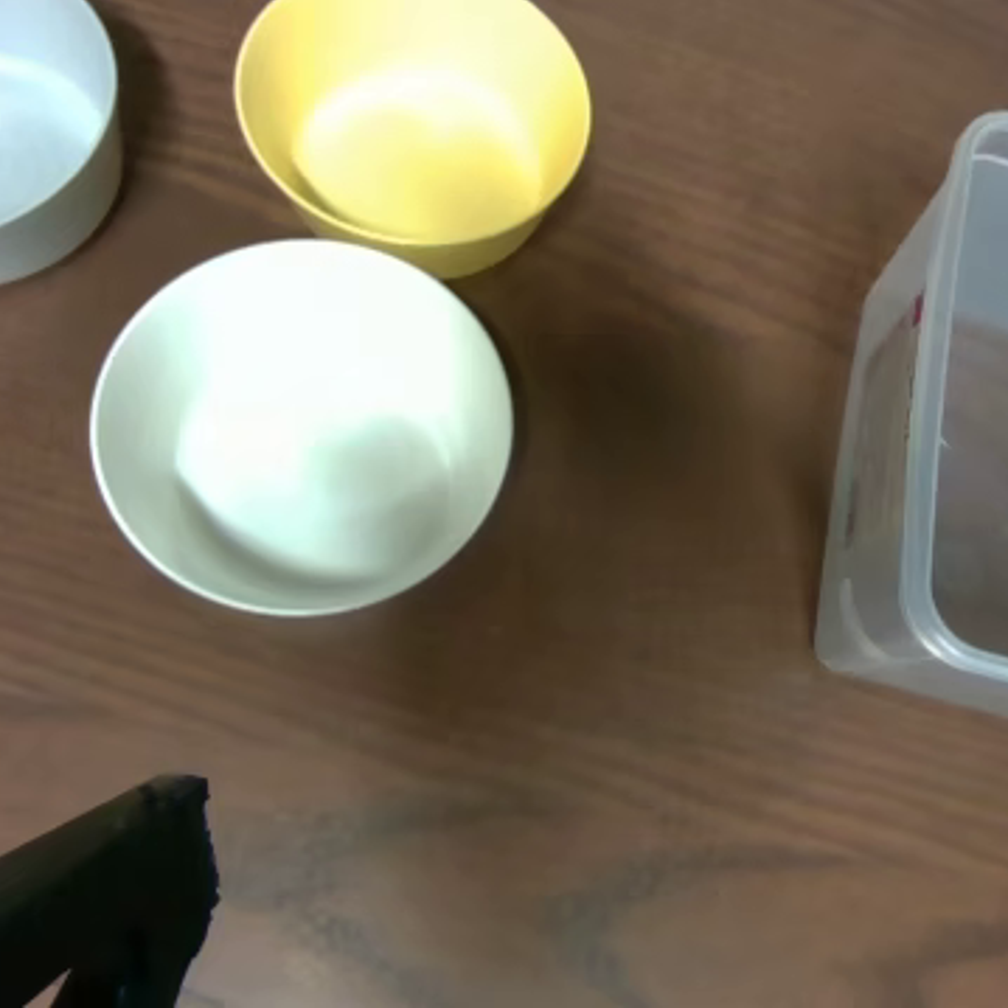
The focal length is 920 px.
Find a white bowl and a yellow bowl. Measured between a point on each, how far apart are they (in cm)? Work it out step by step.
White bowl: pixel (301, 400), depth ~ 31.3 cm
Yellow bowl: pixel (414, 99), depth ~ 36.0 cm
Offset across the image ~ 12.8 cm
Depth offset = 36.0 - 31.3 = 4.7 cm
Straight-line distance = sqrt(offset across the image**2 + depth offset**2) = sqrt(12.8**2 + 4.7**2) = 13.6 cm
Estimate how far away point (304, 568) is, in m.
0.302
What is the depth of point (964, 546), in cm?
35.7
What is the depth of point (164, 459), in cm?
28.9
